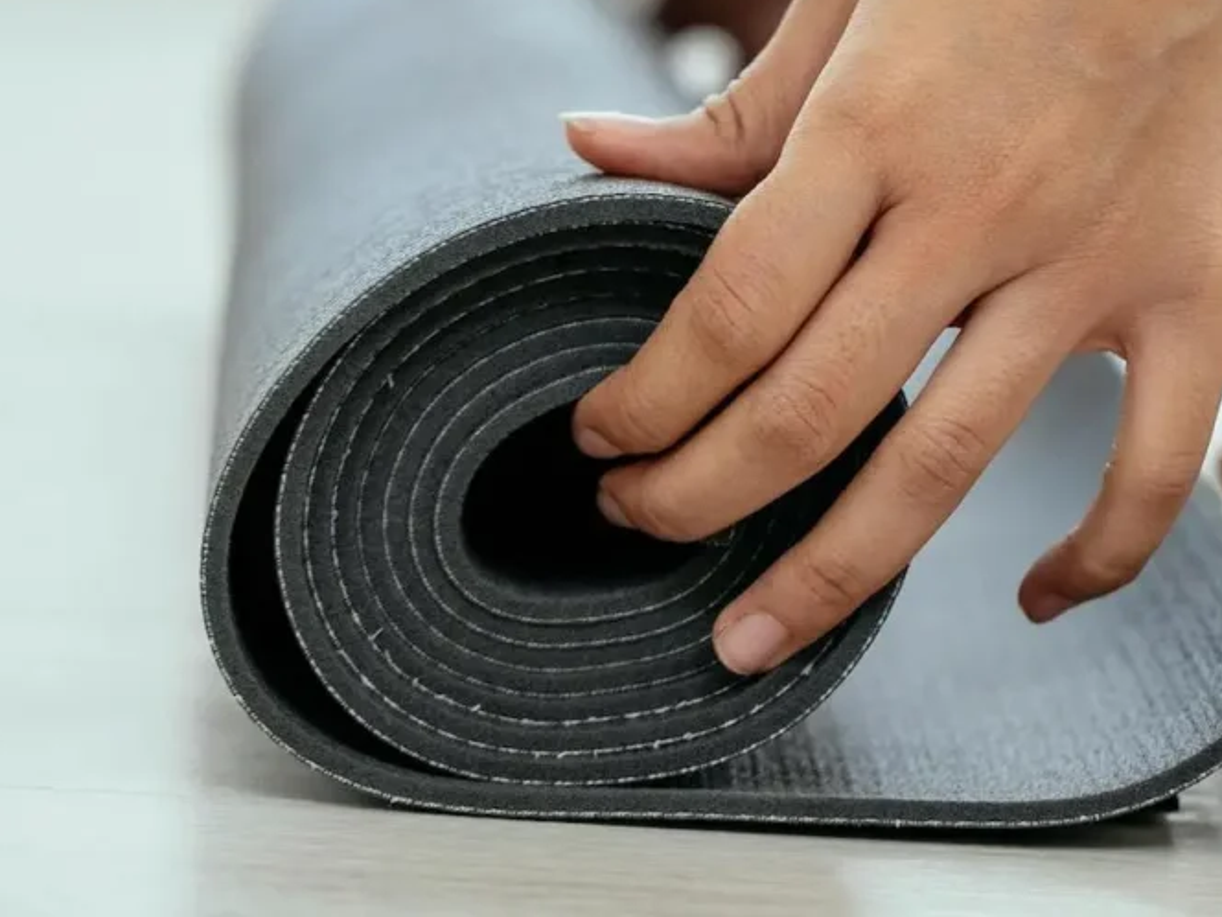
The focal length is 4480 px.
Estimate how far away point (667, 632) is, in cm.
67.0
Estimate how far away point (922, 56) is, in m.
0.64
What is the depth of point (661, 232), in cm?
65.4
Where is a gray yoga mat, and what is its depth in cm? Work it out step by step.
Position in the image: (488, 503)
Edges: (242, 210), (1125, 812)
Size in the image = √((1125 - 242)² + (812 - 210)²) = 1069 px
Actual size ≈ 16.0 cm
Depth = focal length · actual size / size in the image = 4480 · 16.0 / 1069 = 67.1 cm
